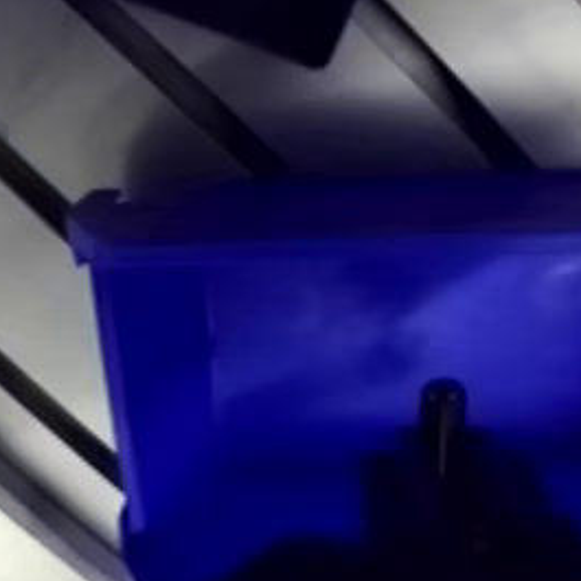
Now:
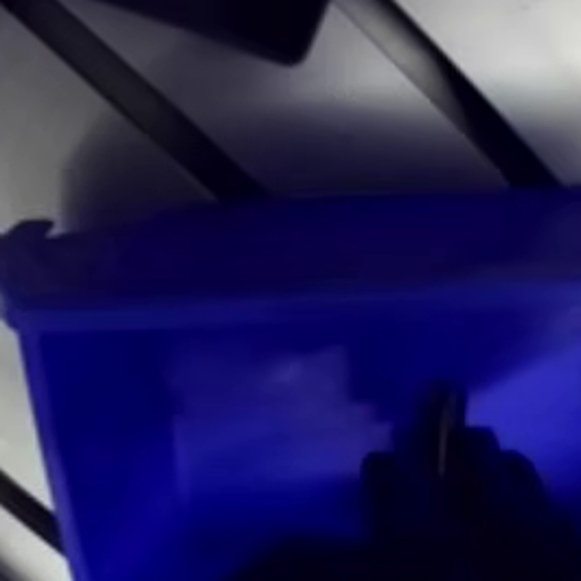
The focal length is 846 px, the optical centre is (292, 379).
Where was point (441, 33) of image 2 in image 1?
[439, 42]
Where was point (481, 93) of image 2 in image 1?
[470, 90]
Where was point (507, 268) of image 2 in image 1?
[478, 221]
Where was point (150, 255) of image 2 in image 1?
[204, 213]
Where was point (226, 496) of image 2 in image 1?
[255, 428]
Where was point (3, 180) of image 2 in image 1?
[74, 157]
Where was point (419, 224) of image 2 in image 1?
[415, 194]
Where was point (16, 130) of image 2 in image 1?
[87, 116]
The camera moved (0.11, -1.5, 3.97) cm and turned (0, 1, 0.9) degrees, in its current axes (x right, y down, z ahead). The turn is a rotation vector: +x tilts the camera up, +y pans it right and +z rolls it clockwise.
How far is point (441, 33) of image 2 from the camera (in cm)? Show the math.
Same point in image 1: (439, 42)
Lens distortion: too large to triangulate
Estimated depth ≈ 17.0 cm
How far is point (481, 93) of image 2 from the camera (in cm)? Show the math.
Same point in image 1: (470, 90)
Lens distortion: too large to triangulate
Estimated depth ≈ 17.7 cm
